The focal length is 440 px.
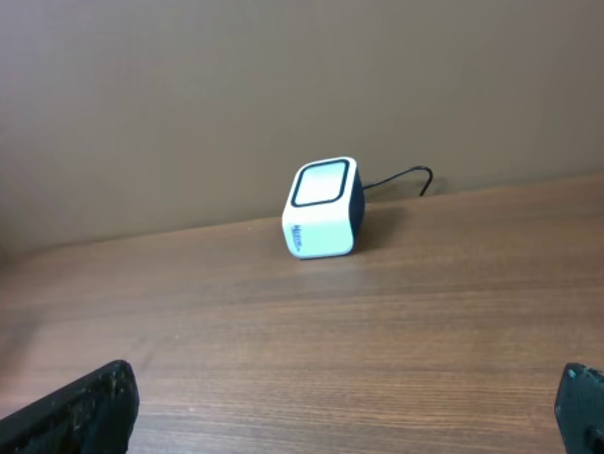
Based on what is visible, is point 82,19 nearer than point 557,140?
No

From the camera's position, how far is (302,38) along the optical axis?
0.574 metres

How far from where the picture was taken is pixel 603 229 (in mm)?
411

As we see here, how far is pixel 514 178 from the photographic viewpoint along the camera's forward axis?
567 mm

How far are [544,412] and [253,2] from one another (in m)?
0.560

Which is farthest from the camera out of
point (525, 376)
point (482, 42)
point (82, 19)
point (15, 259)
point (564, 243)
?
point (15, 259)

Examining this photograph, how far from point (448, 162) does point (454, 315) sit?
0.920 feet

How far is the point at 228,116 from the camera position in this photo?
0.671m

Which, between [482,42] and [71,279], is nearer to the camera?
[482,42]

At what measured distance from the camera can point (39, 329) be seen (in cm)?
61.5

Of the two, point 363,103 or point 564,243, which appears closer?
point 564,243

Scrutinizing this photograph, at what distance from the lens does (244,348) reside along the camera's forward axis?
0.433 metres

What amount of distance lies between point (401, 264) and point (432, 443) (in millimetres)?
225

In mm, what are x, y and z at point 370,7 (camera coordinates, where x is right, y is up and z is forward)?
(85, 270, 526)

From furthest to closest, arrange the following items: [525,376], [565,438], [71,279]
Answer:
1. [71,279]
2. [525,376]
3. [565,438]

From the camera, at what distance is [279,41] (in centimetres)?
58.7

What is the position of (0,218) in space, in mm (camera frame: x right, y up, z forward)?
(-614, 17, 957)

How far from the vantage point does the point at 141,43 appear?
25.91 inches

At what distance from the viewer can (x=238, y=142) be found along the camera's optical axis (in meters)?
0.686

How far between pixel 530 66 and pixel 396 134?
0.610 feet

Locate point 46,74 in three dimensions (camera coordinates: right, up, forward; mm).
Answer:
(-409, 246, 743)

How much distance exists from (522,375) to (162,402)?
0.304 meters

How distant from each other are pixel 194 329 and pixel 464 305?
289mm
